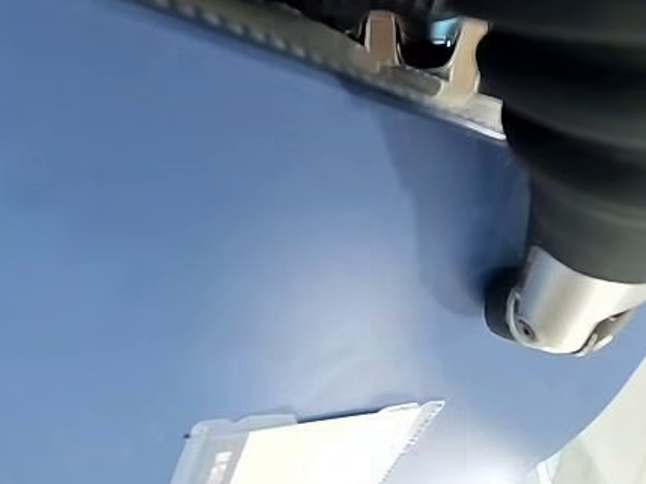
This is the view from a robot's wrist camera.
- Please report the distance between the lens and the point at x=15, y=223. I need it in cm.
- I'd estimate 8.8 cm.
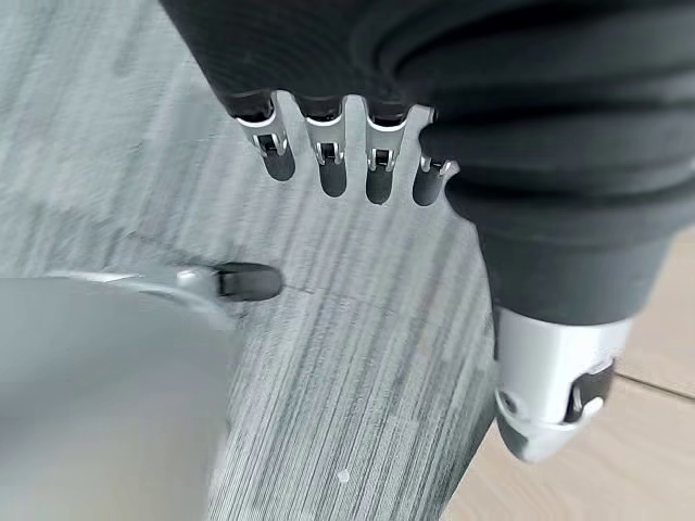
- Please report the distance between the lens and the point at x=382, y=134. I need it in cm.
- I'd estimate 14.4 cm.
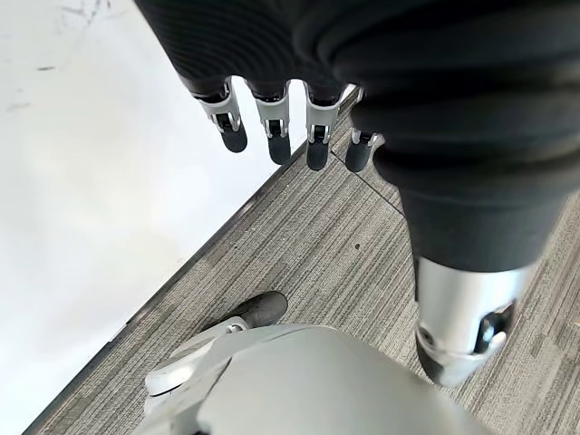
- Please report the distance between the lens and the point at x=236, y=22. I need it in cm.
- I'd estimate 5.3 cm.
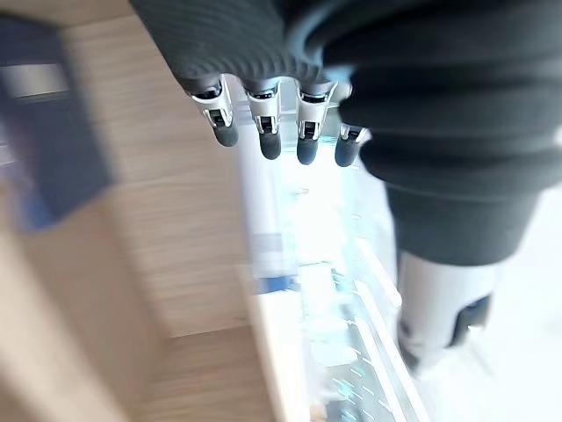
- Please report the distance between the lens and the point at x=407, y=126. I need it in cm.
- I'd estimate 4.4 cm.
